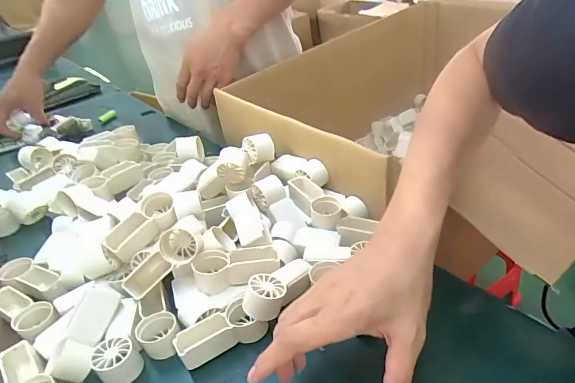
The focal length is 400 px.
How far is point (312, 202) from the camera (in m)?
0.51
